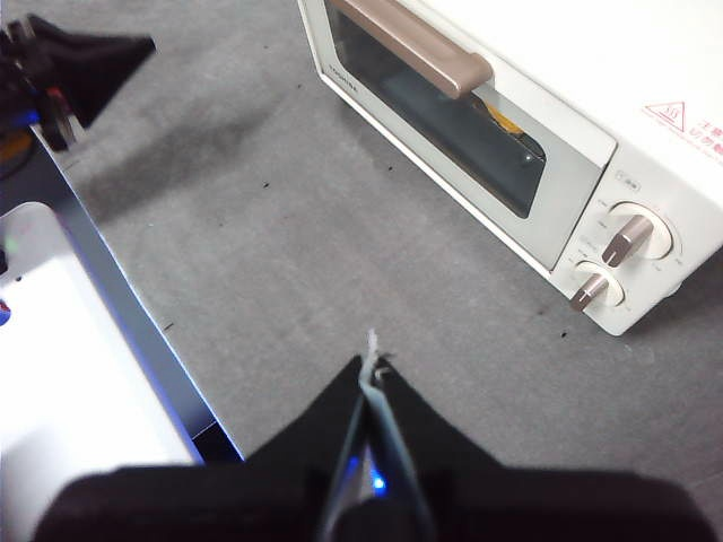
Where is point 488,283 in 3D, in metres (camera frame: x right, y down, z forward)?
(0.099, 0.012, 0.426)

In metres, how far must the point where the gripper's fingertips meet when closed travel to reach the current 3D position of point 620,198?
0.197

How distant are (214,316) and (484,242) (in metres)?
0.242

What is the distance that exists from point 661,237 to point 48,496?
456 mm

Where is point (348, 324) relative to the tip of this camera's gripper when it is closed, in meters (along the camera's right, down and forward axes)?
(-0.018, 0.020, 0.290)

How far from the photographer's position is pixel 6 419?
41.6cm

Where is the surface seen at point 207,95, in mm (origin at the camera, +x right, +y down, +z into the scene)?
(-172, -184, 540)

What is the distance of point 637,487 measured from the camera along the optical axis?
0.184 ft

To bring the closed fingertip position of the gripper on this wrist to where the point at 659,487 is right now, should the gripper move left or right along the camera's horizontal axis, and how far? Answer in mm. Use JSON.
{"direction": "right", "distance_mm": 32}

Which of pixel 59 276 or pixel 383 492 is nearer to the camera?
pixel 383 492

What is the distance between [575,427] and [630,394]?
49mm

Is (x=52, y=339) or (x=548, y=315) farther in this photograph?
(x=52, y=339)

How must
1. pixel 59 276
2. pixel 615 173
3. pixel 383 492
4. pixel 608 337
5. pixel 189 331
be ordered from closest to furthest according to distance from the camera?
pixel 383 492 < pixel 615 173 < pixel 608 337 < pixel 189 331 < pixel 59 276

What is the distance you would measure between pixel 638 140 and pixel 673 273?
0.080 metres

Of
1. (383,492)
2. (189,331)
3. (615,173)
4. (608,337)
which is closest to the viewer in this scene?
(383,492)

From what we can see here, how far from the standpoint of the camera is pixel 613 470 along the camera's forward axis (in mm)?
361

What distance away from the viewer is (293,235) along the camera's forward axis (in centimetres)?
46.3

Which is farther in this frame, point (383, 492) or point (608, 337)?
point (608, 337)

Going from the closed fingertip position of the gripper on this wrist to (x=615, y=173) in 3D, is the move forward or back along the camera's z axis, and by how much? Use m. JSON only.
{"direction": "forward", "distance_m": 0.125}

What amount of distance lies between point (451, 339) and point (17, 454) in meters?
0.358

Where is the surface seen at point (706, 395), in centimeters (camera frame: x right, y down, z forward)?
(24.6, 9.3, 37.5)

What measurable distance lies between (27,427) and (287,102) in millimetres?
374

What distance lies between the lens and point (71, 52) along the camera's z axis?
0.385 metres

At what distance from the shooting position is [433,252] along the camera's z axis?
0.443 m

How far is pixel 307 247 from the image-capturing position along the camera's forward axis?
45.7cm

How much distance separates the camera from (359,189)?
477 mm

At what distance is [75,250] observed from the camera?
481 millimetres
